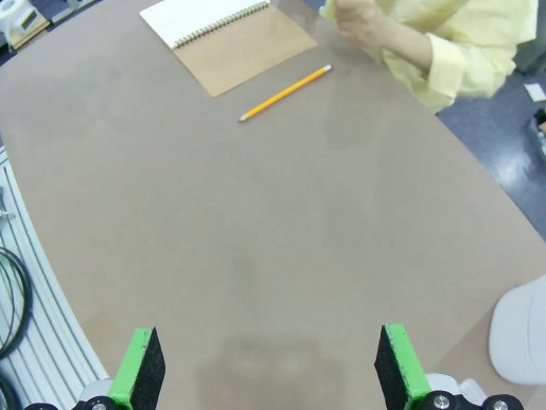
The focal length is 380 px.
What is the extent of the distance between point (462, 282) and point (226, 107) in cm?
41.6

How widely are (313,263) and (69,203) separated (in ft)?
1.147

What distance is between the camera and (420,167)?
1.726 ft

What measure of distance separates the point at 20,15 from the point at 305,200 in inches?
67.82

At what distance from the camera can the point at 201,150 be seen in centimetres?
53.2

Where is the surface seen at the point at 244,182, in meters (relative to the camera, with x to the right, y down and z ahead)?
(-0.038, -0.030, 0.512)

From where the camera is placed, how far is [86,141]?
0.540m

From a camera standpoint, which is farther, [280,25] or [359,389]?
[280,25]

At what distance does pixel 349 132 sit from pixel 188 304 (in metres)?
0.324

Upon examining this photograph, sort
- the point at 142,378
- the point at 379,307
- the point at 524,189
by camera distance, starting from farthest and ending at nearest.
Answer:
the point at 524,189, the point at 379,307, the point at 142,378

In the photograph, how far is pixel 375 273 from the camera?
1.526 ft

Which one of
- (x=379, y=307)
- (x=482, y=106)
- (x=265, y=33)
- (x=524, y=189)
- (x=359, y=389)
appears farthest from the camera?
(x=482, y=106)

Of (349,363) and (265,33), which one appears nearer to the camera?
(349,363)

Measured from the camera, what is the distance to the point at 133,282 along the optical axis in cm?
45.7

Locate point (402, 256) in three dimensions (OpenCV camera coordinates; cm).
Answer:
(16.6, 6.5, 47.4)

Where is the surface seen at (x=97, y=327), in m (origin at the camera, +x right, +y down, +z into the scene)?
(-0.222, 0.151, 0.432)

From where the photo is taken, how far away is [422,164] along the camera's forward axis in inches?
20.79

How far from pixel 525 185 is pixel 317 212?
5.027 feet

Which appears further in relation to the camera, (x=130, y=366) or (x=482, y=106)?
(x=482, y=106)

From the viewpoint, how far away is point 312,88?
57.8 cm

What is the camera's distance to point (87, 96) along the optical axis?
0.575m

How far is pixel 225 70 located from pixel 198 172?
187mm

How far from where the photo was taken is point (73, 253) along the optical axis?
1.543ft
